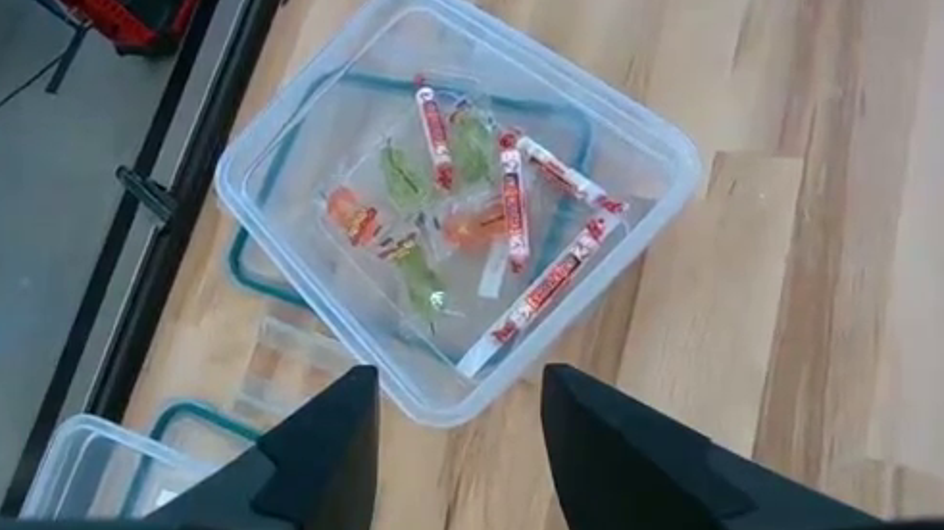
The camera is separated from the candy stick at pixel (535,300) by 13.3 inches.
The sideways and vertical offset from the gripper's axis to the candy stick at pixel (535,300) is 2.2 inches to the right and 2.6 inches down.
